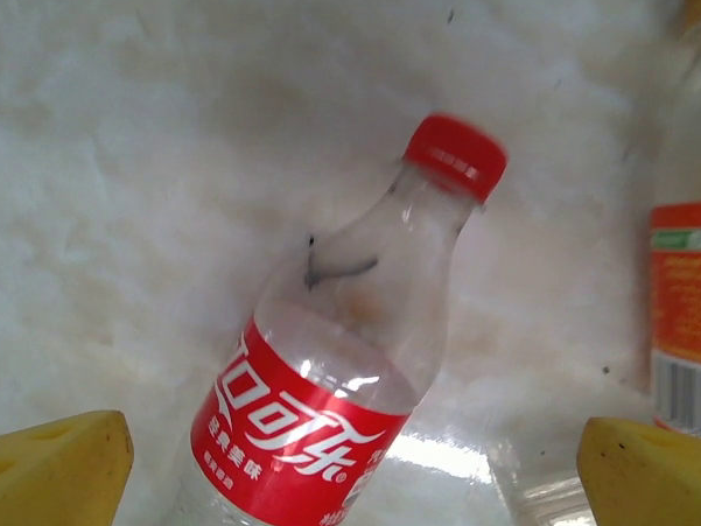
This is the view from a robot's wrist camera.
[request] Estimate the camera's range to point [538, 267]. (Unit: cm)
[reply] 17.7 cm
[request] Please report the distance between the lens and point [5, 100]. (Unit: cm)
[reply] 18.3 cm
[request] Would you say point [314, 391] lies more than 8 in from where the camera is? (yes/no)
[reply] no
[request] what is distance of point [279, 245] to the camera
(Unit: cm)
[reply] 18.3 cm
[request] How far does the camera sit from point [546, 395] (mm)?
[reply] 183 mm
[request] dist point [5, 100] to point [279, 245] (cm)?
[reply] 12.4 cm
